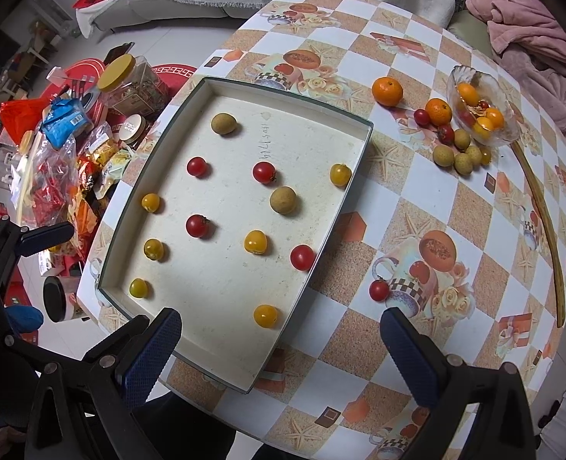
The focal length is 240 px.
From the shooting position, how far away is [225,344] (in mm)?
220

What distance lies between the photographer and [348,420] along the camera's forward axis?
193 millimetres

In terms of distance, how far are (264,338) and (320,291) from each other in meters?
0.073

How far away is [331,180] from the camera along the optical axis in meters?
0.228

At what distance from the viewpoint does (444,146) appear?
0.693ft

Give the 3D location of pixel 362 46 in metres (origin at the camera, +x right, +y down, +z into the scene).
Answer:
(0.121, -0.281, 0.266)

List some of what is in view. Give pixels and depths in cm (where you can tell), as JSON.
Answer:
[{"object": "red tomato", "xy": [198, 226], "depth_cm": 22.0}, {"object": "wooden stick", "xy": [543, 219]}, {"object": "shallow white tray", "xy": [325, 234]}, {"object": "glass bowl", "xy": [507, 133]}]

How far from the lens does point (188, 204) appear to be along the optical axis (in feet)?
0.806

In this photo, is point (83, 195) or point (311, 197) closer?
point (311, 197)

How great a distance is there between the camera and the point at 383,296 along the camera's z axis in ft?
0.666

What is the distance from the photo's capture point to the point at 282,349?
0.218 m

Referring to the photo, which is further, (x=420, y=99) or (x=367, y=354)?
(x=420, y=99)

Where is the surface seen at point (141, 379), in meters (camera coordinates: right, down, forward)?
(-0.054, 0.056, 0.064)

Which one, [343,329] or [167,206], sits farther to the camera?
[167,206]

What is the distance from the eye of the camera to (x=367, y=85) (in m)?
0.254

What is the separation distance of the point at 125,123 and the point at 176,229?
15.96 inches

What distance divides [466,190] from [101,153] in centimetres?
68.3

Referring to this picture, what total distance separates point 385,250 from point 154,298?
25.8 cm
